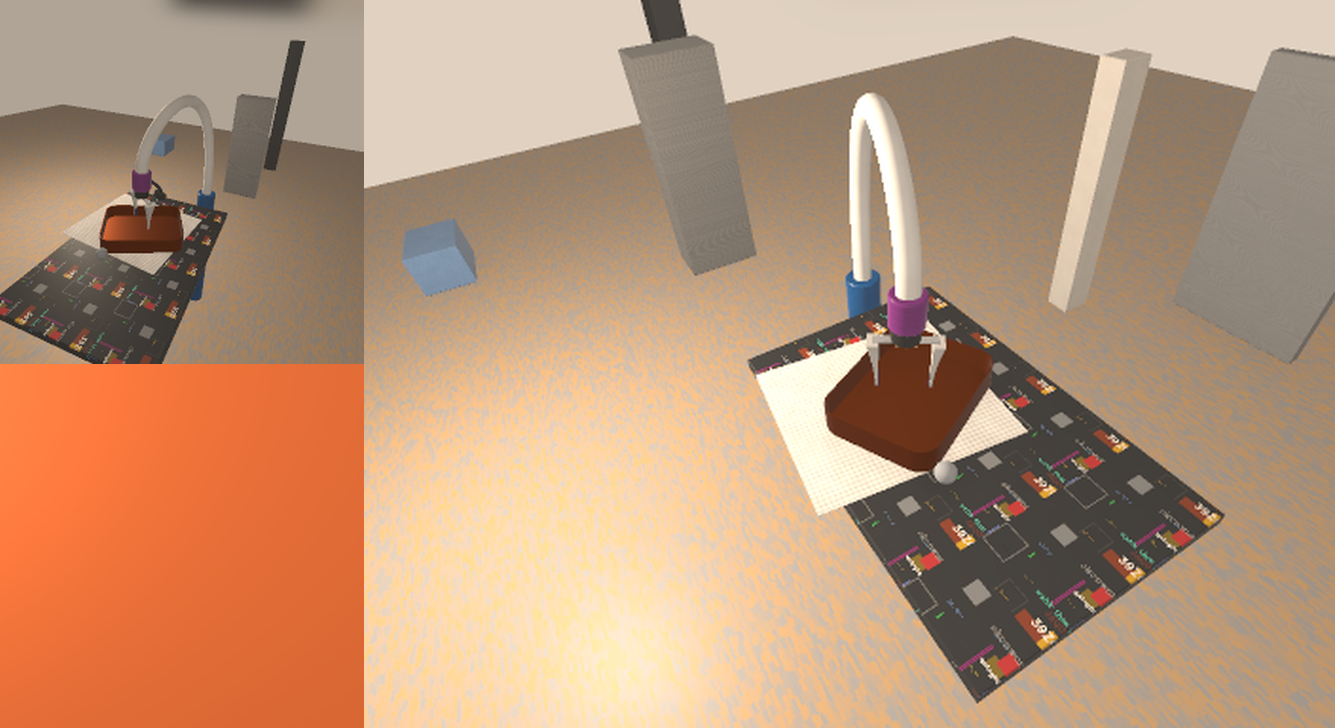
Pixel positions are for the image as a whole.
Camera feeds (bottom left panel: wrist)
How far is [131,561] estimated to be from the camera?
142mm

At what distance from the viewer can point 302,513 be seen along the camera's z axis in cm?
13.2

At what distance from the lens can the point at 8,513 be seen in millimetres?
146

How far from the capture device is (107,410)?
0.136m
